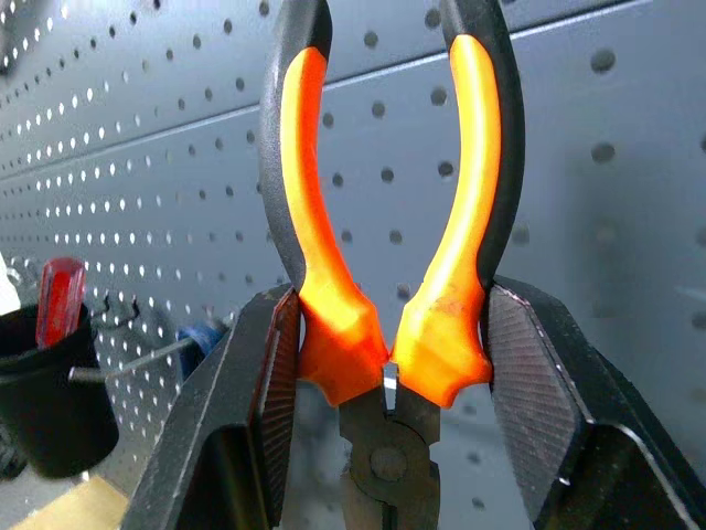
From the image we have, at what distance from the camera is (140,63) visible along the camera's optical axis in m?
0.242

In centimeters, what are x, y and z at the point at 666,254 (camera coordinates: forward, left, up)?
(12.7, -9.5, 0.2)

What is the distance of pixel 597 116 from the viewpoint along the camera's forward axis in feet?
0.415

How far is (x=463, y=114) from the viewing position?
8.5 cm

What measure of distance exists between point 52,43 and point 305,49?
30.0 cm

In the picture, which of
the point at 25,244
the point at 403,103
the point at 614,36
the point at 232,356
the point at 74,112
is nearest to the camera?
the point at 232,356

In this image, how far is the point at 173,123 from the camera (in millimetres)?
241

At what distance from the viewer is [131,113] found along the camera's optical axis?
0.860 feet

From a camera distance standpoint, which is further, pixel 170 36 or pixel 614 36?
pixel 170 36

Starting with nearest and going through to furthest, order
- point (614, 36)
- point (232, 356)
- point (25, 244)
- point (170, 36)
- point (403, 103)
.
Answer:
point (232, 356), point (614, 36), point (403, 103), point (170, 36), point (25, 244)

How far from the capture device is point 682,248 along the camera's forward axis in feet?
0.410

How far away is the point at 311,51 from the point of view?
3.39 inches

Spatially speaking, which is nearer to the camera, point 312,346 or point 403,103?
point 312,346

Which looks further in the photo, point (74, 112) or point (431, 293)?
point (74, 112)

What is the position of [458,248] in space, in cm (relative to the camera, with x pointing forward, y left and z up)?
(8.4, -2.2, 0.3)

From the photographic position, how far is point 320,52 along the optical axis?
8.8cm

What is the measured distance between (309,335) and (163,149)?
0.683 ft

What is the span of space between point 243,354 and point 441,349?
3.8 centimetres

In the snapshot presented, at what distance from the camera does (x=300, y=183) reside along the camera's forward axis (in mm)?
86

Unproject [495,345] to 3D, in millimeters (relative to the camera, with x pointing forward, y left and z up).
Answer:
(87, -30, -17)

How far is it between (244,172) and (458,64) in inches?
6.06

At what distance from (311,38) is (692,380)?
0.149 metres

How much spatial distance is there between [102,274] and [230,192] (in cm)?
19.4
